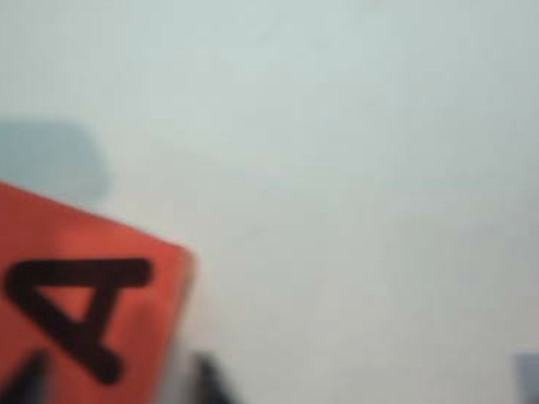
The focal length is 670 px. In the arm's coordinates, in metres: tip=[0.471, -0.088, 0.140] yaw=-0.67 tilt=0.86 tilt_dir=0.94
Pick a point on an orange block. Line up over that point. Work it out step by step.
Orange block: at (42, 329)
Spot straight below the gripper: (148, 372)
Gap right in the picture ~ -0.022 m
Gap up in the picture ~ 0.008 m
Picture right, in the arm's axes = (cos(yaw), sin(yaw)) = (cos(-0.67), sin(-0.67)) = (0.784, -0.621)
Picture up, in the arm's axes = (-sin(yaw), cos(yaw)) = (0.621, 0.784)
Move = gap right * picture right + gap up * picture up = -0.022 * (0.784, -0.621) + 0.008 * (0.621, 0.784) = (-0.012, 0.020) m
Target = tip + move = (0.471, -0.088) + (-0.012, 0.020) = (0.459, -0.068) m
Length of the move = sqrt((-0.012)**2 + 0.020**2) = 0.023 m
Lined up before the move (within 0.02 m)? 0.023 >= 0.02, so no
